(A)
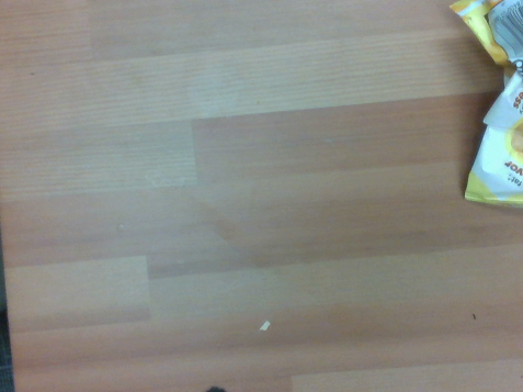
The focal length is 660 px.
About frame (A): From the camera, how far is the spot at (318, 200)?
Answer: Around 414 mm.
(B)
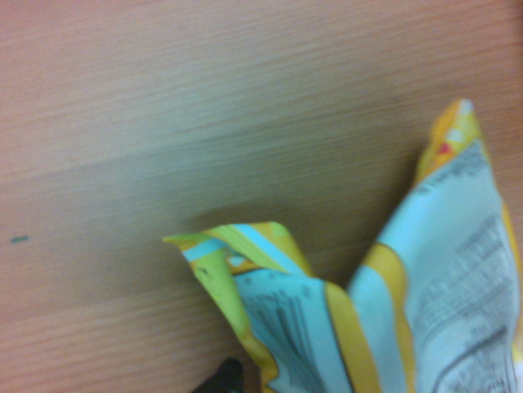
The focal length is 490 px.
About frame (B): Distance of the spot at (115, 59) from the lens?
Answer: Around 129 mm.
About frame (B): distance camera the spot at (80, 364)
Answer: Around 135 mm.
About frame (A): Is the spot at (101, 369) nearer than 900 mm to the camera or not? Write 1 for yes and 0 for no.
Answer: 1
